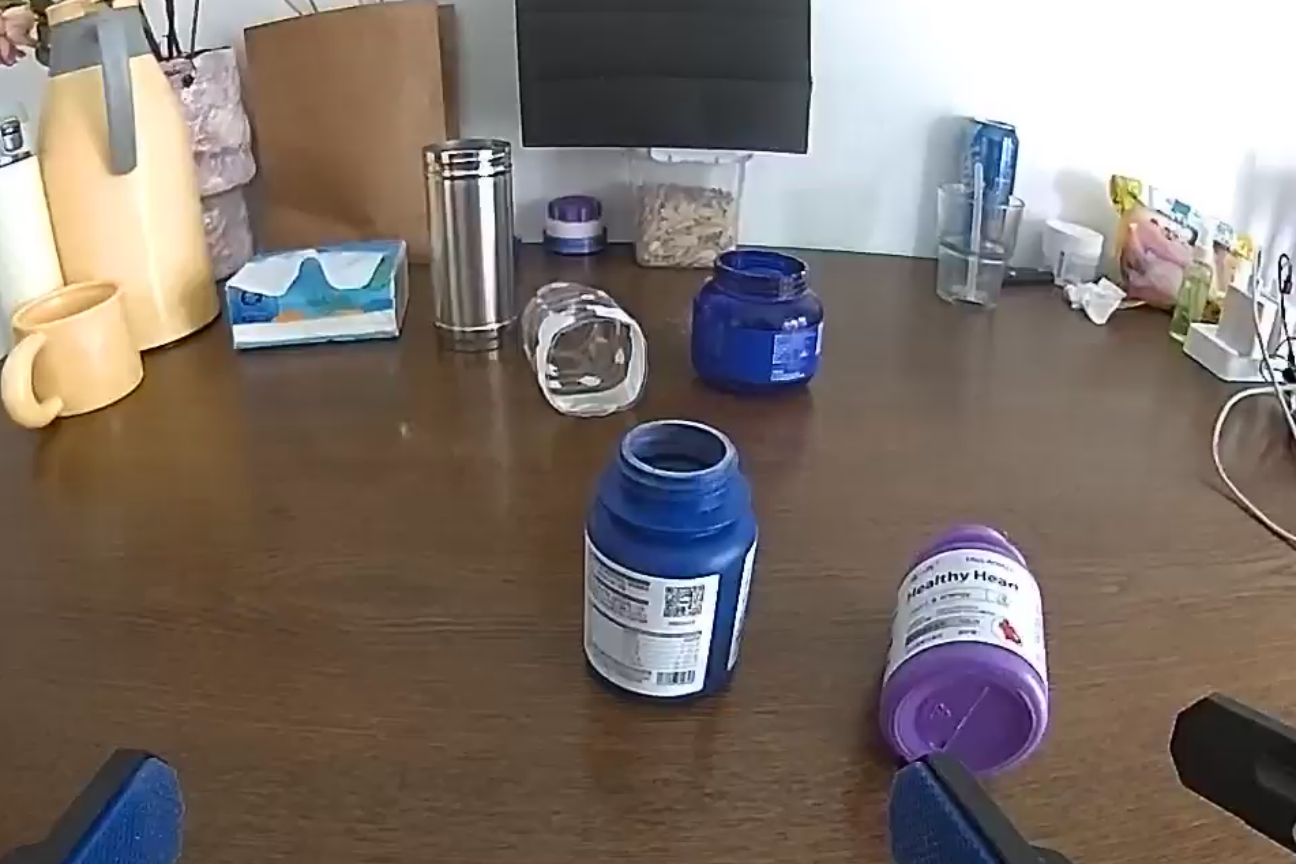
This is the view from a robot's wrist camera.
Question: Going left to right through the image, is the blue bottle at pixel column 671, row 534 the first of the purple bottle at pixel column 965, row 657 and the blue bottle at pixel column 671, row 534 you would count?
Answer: yes

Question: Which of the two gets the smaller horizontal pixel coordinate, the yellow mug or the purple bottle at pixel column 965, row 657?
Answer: the yellow mug

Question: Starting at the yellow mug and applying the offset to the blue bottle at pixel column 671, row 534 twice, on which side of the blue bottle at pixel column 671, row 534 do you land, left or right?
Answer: right

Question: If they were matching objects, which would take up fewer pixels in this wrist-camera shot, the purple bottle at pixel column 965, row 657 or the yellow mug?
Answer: the yellow mug

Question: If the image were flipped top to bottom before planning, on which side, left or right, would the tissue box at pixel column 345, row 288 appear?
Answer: left

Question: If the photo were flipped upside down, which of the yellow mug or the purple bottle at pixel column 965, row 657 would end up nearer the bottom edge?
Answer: the yellow mug

